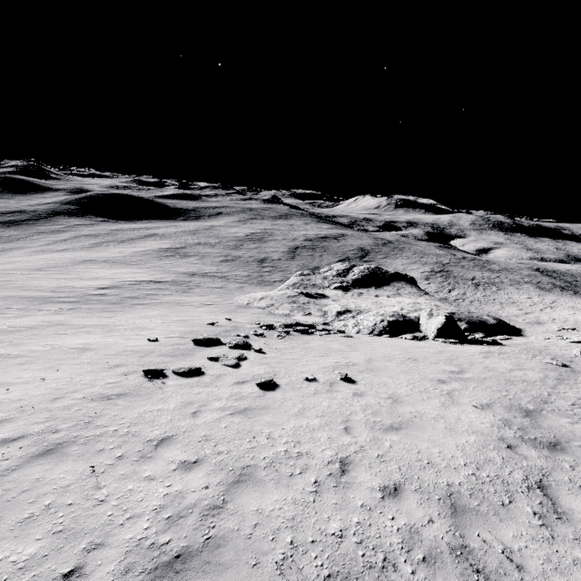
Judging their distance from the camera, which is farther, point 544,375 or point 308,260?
point 308,260

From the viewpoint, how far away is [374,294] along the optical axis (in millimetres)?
37812

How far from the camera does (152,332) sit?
55.4 ft

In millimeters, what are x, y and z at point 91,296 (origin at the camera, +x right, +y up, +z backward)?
(-18134, -537, -26438)

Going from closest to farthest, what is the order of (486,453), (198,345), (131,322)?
1. (486,453)
2. (198,345)
3. (131,322)

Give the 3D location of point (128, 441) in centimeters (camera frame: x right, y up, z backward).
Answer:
(-368, -344, -661)

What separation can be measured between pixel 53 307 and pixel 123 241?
63.3 m

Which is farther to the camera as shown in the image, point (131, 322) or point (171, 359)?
point (131, 322)

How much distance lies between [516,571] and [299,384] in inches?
266

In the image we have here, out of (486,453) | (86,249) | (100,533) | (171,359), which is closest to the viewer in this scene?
(100,533)

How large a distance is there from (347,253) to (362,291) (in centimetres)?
3881

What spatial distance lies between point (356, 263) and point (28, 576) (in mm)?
67426

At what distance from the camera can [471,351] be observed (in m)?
16.2

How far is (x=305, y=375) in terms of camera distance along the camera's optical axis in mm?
11102

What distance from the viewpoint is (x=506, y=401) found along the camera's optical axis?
9977 mm

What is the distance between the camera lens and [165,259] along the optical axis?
5706 cm

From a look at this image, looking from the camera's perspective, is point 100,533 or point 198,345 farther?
point 198,345

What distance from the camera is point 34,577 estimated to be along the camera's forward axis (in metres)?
3.84

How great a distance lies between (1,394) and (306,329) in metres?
15.7

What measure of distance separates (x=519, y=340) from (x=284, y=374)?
20280 millimetres

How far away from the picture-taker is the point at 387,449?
6941 mm

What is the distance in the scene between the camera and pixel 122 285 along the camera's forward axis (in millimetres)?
33000

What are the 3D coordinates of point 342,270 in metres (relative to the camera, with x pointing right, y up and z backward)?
(8.22, 3.07, -45.72)
